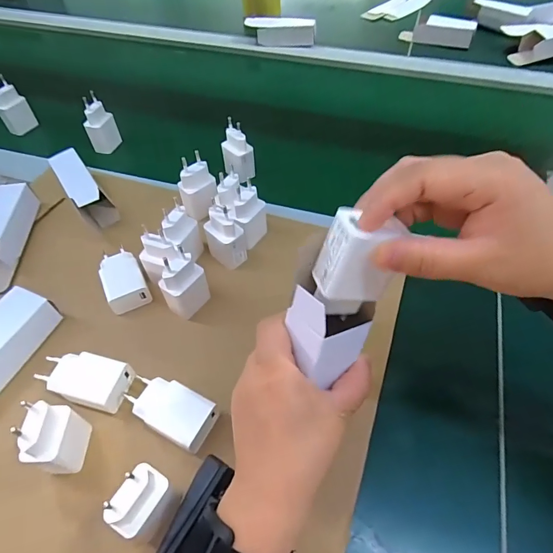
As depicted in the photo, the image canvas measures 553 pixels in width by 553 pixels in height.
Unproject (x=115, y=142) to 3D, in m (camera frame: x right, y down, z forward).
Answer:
(-0.242, -0.201, 0.590)

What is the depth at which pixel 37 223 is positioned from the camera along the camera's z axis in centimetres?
47.3

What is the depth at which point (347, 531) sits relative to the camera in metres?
0.284

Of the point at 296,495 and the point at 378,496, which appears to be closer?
the point at 296,495

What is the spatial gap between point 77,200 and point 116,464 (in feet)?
0.931

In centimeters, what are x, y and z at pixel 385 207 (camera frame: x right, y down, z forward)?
(5.4, -3.4, 19.4)

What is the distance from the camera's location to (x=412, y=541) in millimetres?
279

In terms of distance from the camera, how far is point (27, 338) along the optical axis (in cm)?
35.8

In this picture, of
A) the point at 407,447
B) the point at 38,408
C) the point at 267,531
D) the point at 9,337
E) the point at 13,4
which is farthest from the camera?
the point at 13,4

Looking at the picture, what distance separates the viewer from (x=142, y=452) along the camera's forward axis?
317mm

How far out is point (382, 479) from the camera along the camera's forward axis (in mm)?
301

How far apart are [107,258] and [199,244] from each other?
0.099m

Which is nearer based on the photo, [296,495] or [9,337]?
[296,495]

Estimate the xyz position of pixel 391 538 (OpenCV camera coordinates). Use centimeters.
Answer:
(8.2, 18.8, 28.1)

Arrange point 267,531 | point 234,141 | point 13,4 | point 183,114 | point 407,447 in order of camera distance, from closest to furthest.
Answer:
point 267,531
point 407,447
point 234,141
point 183,114
point 13,4

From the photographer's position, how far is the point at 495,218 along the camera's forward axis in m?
0.182

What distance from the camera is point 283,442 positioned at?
221 mm

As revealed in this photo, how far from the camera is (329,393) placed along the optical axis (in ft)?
0.803

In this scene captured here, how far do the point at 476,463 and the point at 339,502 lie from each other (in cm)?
11.1

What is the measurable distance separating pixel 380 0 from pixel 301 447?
101.1 cm

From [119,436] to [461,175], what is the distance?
1.031ft

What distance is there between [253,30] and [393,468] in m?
0.798

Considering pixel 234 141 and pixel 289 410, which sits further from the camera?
pixel 234 141
